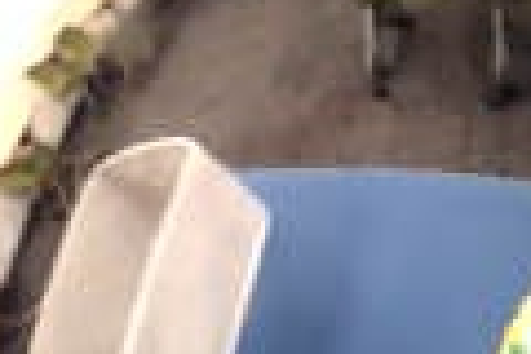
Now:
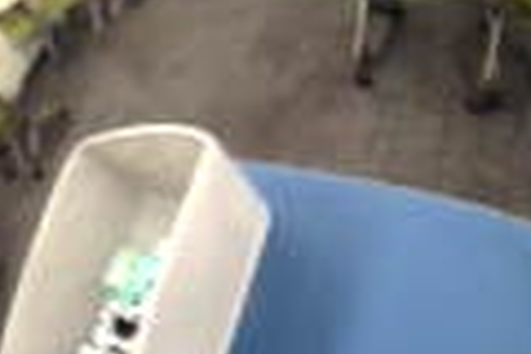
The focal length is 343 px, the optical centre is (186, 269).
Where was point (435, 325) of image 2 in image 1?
[440, 300]
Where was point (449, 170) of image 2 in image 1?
[471, 166]
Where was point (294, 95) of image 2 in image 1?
[317, 114]
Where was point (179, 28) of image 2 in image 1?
[204, 65]
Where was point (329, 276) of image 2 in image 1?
[330, 264]
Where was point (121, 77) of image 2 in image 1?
[157, 118]
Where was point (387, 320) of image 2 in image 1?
[389, 301]
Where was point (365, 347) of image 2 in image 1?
[369, 330]
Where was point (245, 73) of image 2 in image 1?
[269, 99]
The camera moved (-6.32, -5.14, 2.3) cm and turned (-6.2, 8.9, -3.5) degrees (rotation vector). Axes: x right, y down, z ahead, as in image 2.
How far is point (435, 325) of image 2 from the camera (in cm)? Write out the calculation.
Match in image 1: (440, 300)
Lens distortion: too large to triangulate
Depth ≈ 33.1 cm
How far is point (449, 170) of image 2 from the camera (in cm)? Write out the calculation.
Match in image 1: (471, 166)
Lens distortion: too large to triangulate
Depth ≈ 104.0 cm
